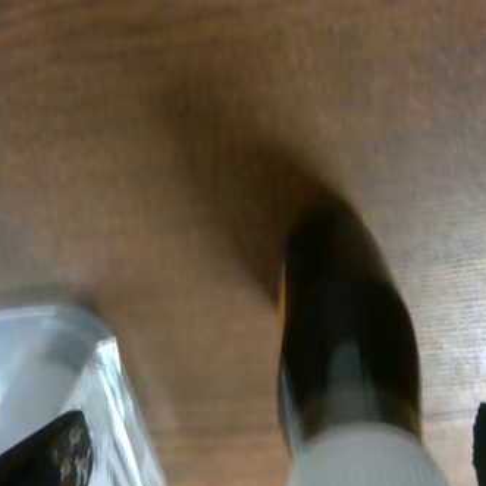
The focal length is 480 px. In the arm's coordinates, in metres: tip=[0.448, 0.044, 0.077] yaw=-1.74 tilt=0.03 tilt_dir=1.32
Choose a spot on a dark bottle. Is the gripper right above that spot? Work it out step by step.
Dark bottle: at (348, 369)
Going straight down, the gripper lands at: (265, 386)
Gap right in the picture ~ 0.016 m
Gap up in the picture ~ 0.012 m
Picture right, in the arm's axes = (cos(yaw), sin(yaw)) = (cos(-1.74), sin(-1.74)) = (-0.168, -0.986)
Picture up, in the arm's axes = (-sin(yaw), cos(yaw)) = (0.986, -0.168)
Move = gap right * picture right + gap up * picture up = 0.016 * (-0.168, -0.986) + 0.012 * (0.986, -0.168) = (0.009, -0.018) m
Target = tip + move = (0.448, 0.044) + (0.009, -0.018) = (0.457, 0.026) m
Distance to move = sqrt(0.009**2 + (-0.018)**2) = 0.02012 m
Lined up (within 0.02 m)? 0.02012 >= 0.02, so no
